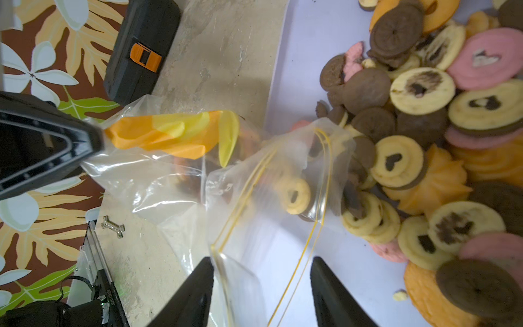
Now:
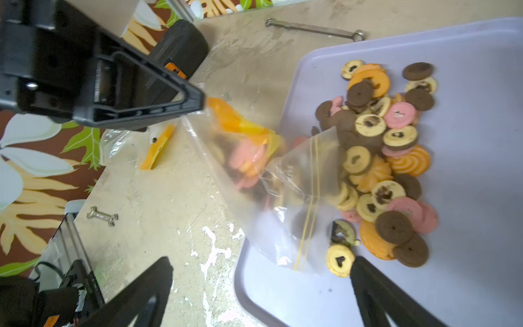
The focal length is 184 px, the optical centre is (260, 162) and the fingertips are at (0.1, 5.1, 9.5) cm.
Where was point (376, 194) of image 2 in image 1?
[439, 226]
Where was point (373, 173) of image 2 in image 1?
[429, 185]
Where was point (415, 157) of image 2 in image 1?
out of view
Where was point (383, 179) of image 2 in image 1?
[453, 195]
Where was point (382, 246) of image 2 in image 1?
[452, 314]
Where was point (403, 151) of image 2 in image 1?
[498, 138]
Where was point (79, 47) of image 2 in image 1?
out of view
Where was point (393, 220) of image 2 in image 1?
[477, 278]
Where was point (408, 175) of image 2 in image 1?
[506, 183]
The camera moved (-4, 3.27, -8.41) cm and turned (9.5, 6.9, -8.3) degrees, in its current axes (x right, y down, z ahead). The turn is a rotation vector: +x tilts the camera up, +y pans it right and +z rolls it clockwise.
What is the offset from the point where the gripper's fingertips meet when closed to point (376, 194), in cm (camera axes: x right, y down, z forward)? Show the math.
In image 1: (439, 226)
Lens distortion: small
Without the rotation = (439, 226) rotated by (-9.5, -6.9, 8.3) degrees = (400, 278)
Disparity in y = 278 - 194 = 84 px
Pixels from centre = 278 - 162 = 116 px
Depth = (focal length * move down - pixels from centre * move ahead) / disparity = (184 * 3.27 - 116 * (-8.41)) / 84 = (601.68 - (-975.56)) / 84 = 1577.24 / 84 = 18.8 cm
Right of the camera ≈ 11.9 cm
Down from the camera ≈ 3.0 cm
From the fingertips = (right, down, depth) - fingertips = (11.9, 3.0, 18.8) - (0.1, 5.1, 9.5) = (11.8, -2.1, 9.3) cm
Is that point where the fingertips would close? no
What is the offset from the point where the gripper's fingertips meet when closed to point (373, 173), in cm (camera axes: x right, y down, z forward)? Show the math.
In image 1: (429, 185)
Lens distortion: small
Without the rotation = (429, 185) rotated by (-9.5, -6.9, 8.3) degrees = (391, 235)
Disparity in y = 235 - 173 = 62 px
Pixels from centre = 235 - 162 = 73 px
Depth = (focal length * move down - pixels from centre * move ahead) / disparity = (184 * 3.27 - 73 * (-8.41)) / 62 = (601.68 - (-613.93)) / 62 = 1215.61 / 62 = 19.6 cm
Right of the camera = (x - centre x) * depth / focal length = (373 - 260) * 19.6 / 184 = 12.0 cm
Down from the camera = (y - centre y) * depth / focal length = (173 - 162) * 19.6 / 184 = 1.2 cm
From the fingertips = (right, down, depth) - fingertips = (12.0, 1.2, 19.6) - (0.1, 5.1, 9.5) = (11.9, -3.9, 10.1) cm
Is that point where the fingertips would close? no
